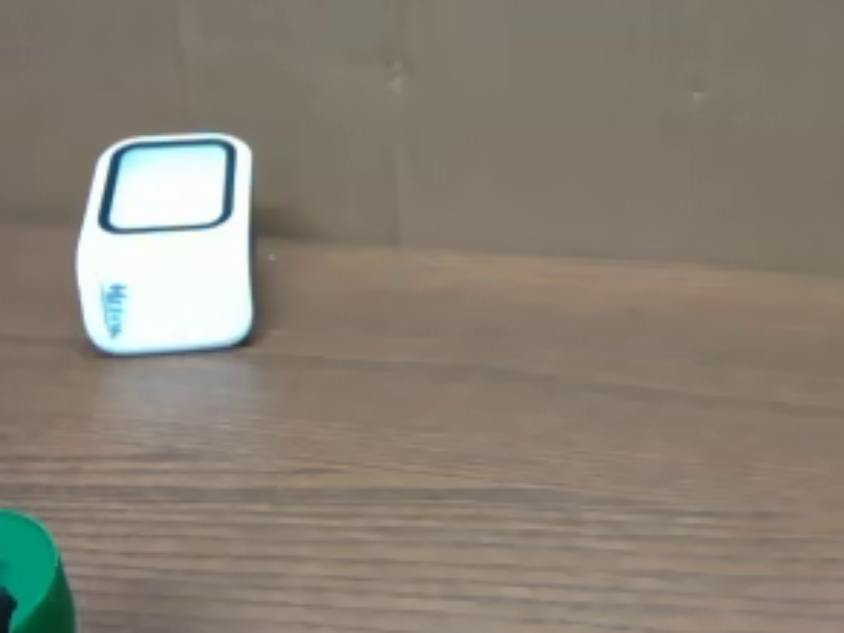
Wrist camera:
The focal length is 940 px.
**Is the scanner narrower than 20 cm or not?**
Yes

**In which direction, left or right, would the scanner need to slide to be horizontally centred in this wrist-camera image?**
right

